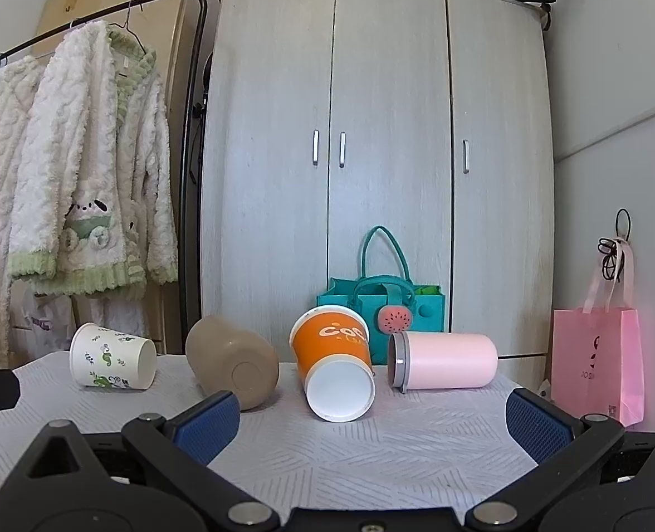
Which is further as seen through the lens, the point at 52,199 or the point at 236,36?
the point at 236,36

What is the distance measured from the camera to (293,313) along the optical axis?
3.659ft

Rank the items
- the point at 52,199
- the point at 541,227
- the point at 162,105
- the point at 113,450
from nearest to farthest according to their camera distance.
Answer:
the point at 113,450
the point at 52,199
the point at 162,105
the point at 541,227

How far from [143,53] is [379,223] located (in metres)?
0.81

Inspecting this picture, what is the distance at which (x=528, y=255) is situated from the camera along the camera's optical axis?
114.3cm

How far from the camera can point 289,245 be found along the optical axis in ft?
3.64

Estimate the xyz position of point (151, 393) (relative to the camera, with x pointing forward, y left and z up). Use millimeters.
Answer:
(379, 181, -124)

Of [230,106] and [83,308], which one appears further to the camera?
[83,308]

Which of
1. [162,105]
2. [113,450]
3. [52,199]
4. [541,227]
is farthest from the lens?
[541,227]

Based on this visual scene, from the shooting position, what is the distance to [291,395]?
39.4 centimetres

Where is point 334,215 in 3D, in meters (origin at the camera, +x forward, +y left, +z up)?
(1.112, -0.018, 0.134)

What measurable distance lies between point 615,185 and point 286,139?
0.88m

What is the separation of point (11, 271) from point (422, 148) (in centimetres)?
105.2

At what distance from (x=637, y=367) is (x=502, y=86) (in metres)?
0.90

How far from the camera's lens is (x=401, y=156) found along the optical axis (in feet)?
3.65

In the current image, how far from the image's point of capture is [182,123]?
124.8 cm

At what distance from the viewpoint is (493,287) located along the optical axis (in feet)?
3.74

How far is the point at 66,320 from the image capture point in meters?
1.18

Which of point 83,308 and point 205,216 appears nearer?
point 205,216

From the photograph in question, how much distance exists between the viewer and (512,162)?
3.701 feet

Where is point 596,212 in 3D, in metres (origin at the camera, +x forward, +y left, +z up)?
(0.945, -0.716, 0.159)

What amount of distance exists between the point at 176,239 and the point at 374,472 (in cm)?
96.7

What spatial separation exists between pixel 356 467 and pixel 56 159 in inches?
30.63
